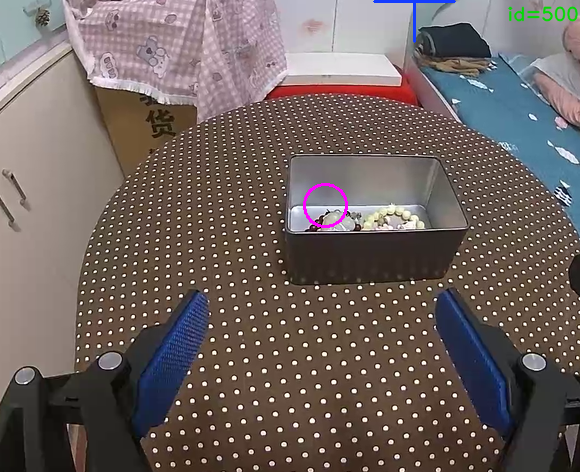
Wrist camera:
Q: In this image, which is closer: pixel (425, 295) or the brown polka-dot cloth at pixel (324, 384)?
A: The nearer one is the brown polka-dot cloth at pixel (324, 384).
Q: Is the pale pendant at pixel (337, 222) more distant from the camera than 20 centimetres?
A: Yes.
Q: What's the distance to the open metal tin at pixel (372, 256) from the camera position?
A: Estimated at 25.9 centimetres.
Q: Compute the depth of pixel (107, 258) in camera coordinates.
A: It's roughly 31.6 centimetres from the lens.
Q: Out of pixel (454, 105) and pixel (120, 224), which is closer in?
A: That would be pixel (120, 224).
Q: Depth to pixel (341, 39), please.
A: The depth is 145.5 centimetres.
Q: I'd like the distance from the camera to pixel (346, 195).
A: Approximately 33.8 centimetres.
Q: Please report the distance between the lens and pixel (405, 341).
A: The camera is 25.1 centimetres from pixel (405, 341).
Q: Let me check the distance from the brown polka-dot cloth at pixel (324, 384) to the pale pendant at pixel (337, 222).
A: Close to 15.0 centimetres.
